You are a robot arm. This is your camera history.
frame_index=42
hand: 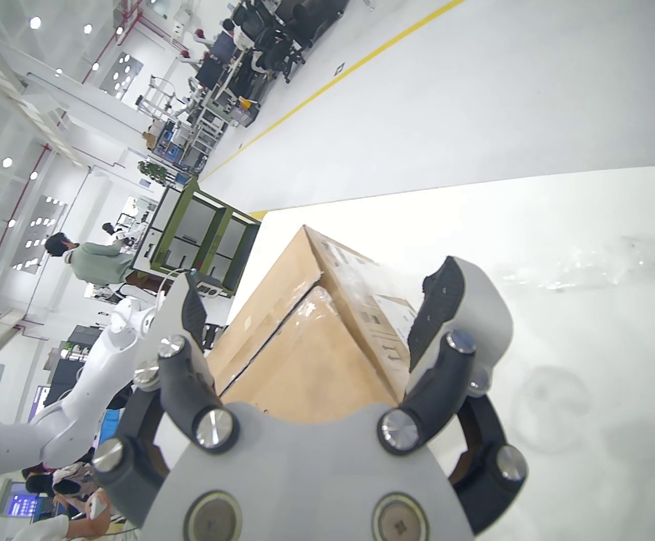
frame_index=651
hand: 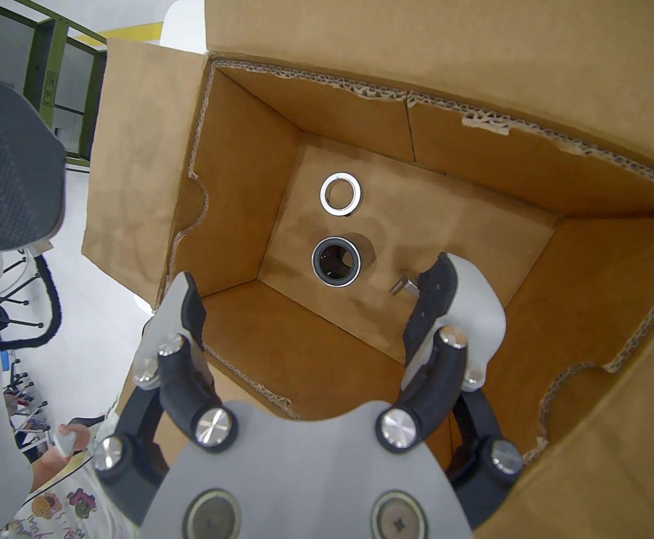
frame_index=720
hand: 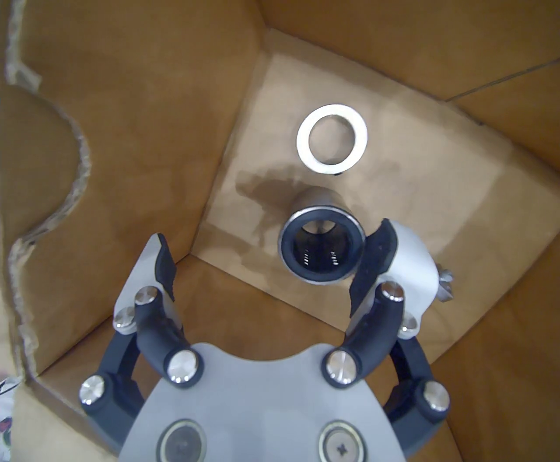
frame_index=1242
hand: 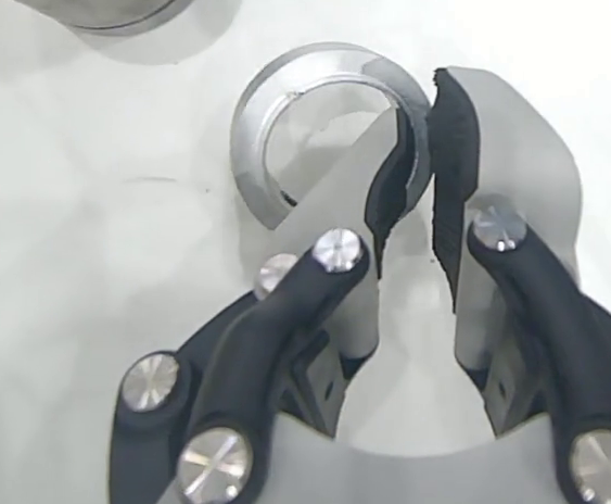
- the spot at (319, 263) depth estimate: 0.1 m
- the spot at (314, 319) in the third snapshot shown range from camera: 0.2 m
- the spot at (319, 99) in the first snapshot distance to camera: 2.4 m
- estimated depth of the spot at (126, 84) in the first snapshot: 4.8 m
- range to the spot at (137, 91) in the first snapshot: 4.9 m
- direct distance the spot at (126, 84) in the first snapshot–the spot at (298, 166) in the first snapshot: 5.4 m
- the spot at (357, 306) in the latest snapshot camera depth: 0.1 m
